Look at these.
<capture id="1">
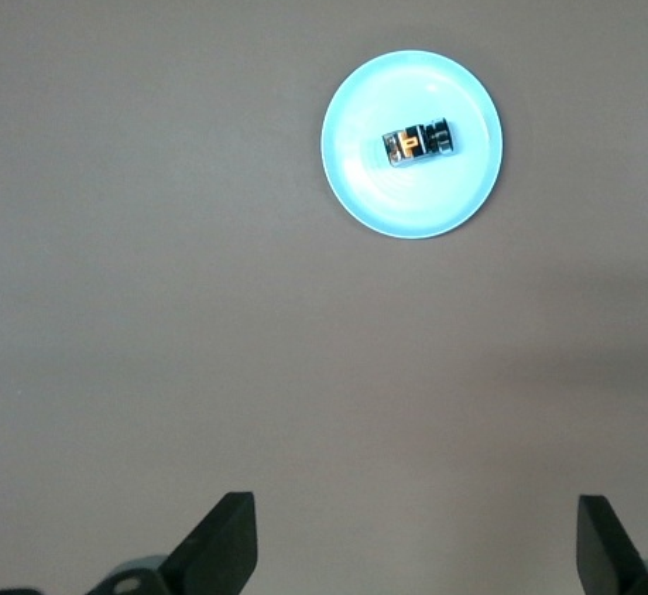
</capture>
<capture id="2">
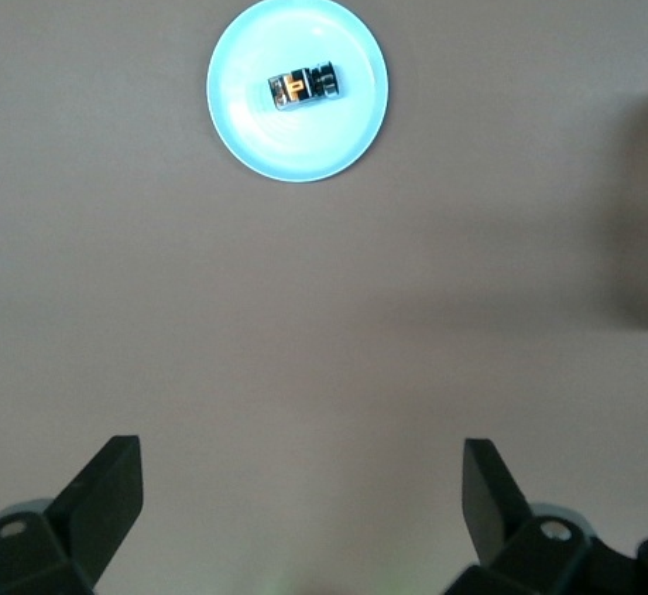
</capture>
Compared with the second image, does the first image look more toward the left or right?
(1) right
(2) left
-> 2
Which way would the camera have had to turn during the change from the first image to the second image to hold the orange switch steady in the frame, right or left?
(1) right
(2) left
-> 2
